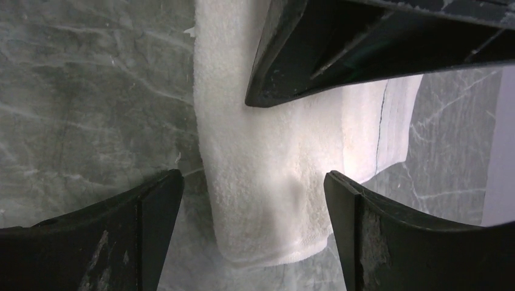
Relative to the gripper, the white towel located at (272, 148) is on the right.
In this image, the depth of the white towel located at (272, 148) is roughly 0.157 m.
